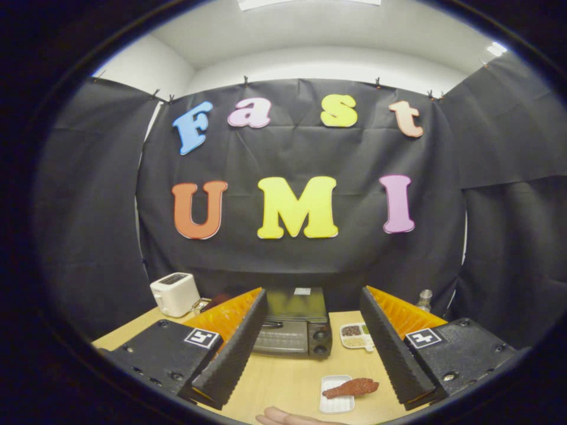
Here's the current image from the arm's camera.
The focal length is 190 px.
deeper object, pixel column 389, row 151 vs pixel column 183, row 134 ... Pixel column 183, row 134.
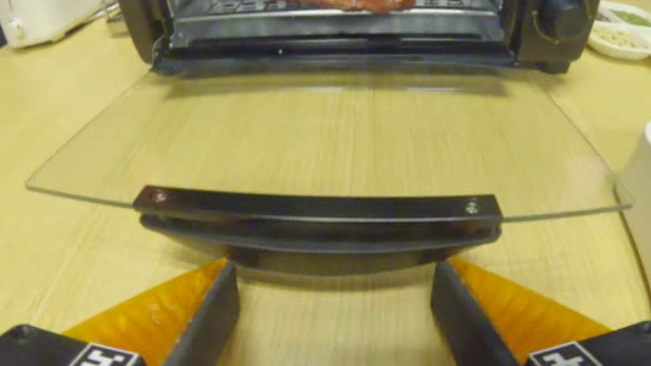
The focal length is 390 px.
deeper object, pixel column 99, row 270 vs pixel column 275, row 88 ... Pixel column 275, row 88.
